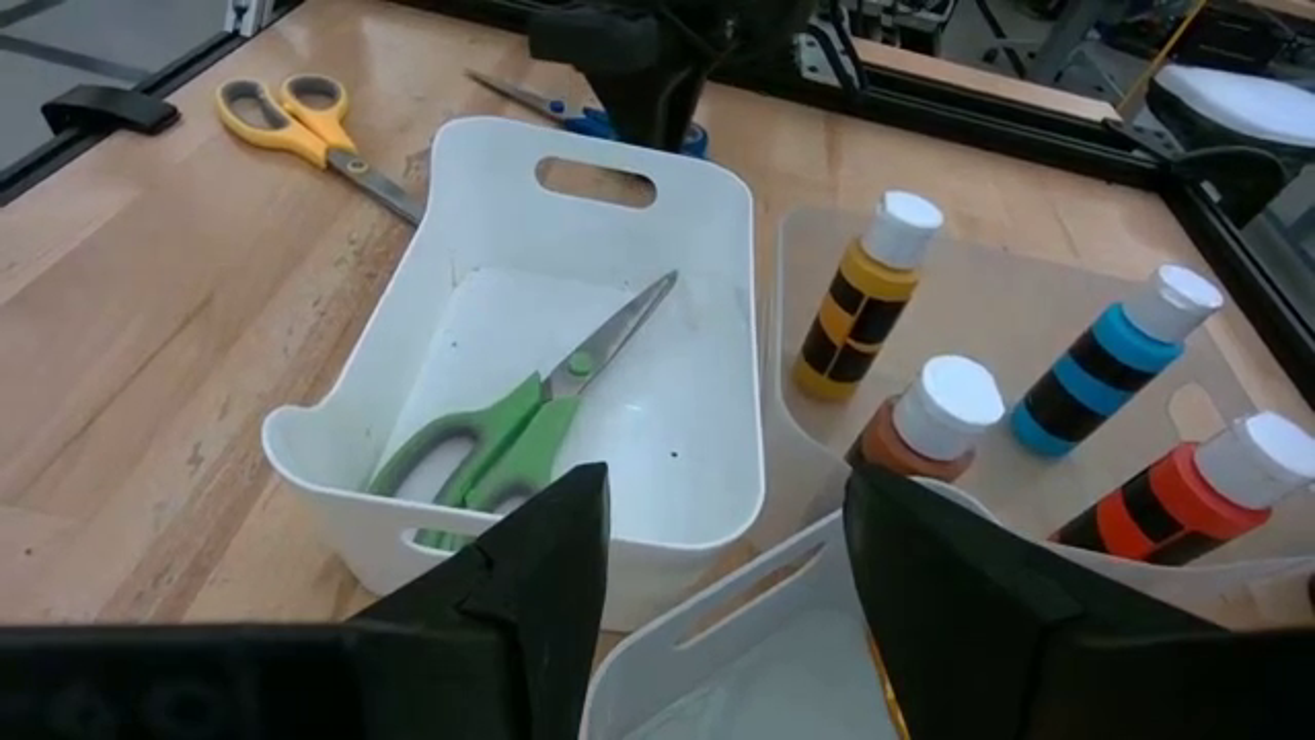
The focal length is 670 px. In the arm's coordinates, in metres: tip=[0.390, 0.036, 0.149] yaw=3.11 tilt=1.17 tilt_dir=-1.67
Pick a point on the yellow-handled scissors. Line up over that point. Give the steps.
Yellow-handled scissors: pixel (294, 124)
Spot straight below the gripper: below the picture
Offset right in the picture: about -0.209 m
Offset up in the picture: about 0.310 m
Picture right, in the arm's axes = (cos(yaw), sin(yaw)) = (cos(3.11), sin(3.11)) = (-1.000, 0.032)
Picture up, in the arm's axes = (-sin(yaw), cos(yaw)) = (-0.032, -1.000)
Move = offset right * picture right + offset up * picture up = -0.209 * (-1.000, 0.032) + 0.310 * (-0.032, -1.000) = (0.199, -0.317) m
Target = tip + move = (0.390, 0.036) + (0.199, -0.317) = (0.589, -0.281) m
Length of the move = sqrt(0.199^2 + (-0.317)^2) = 0.374 m
Lined up before the move (within 0.02 m)? 0.374 >= 0.02, so no
